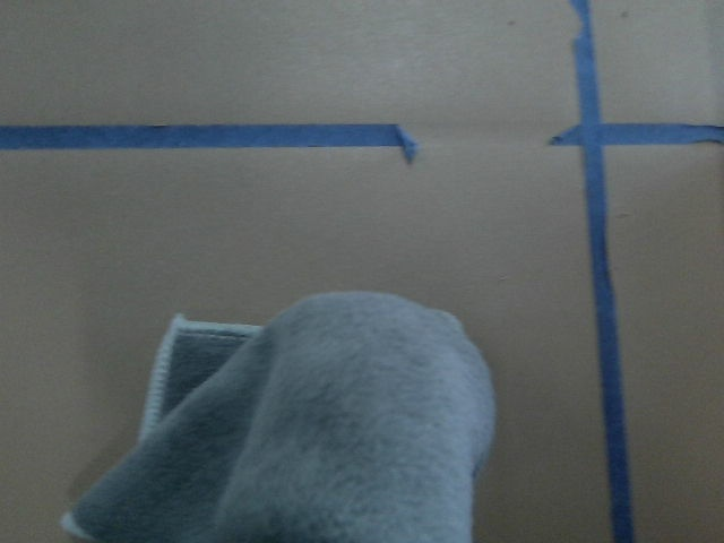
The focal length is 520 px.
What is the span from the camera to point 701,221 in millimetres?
239

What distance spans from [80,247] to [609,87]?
242 mm

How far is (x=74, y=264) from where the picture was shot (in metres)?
0.214

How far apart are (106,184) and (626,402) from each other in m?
0.242

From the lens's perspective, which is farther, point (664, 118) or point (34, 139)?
point (664, 118)

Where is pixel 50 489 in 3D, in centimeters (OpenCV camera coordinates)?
(-12.4, 8.7, 20.6)

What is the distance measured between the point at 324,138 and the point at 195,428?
0.128 m

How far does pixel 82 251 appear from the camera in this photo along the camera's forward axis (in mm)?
214

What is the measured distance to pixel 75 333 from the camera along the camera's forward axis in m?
0.212

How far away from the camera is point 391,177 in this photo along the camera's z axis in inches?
8.98

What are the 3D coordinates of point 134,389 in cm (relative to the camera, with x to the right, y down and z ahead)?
(-9.3, 4.9, 21.2)

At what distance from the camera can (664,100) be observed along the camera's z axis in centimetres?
24.2

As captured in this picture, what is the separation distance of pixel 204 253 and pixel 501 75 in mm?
153

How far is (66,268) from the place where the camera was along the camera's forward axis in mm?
213

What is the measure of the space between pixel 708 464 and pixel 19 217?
1.029 feet

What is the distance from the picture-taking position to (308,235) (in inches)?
8.78

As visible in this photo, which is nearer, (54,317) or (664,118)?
(54,317)

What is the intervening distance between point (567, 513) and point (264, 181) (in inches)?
7.58

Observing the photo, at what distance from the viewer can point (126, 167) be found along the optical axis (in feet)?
0.716

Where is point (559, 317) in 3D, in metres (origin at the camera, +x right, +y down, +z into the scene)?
(0.086, 0.021, 0.230)
